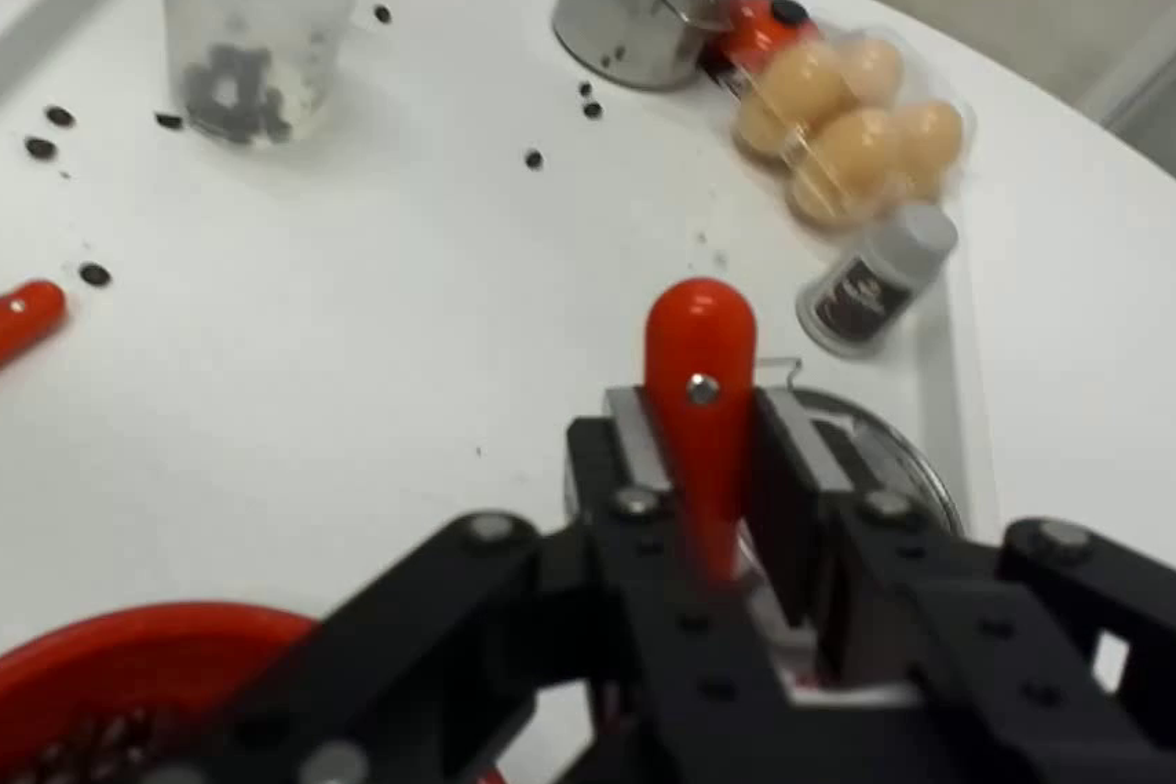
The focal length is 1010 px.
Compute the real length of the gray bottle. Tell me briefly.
Somewhere around 0.077 m.
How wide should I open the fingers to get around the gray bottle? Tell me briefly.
My estimate is 0.036 m.
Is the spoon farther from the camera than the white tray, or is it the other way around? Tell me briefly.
The white tray is farther.
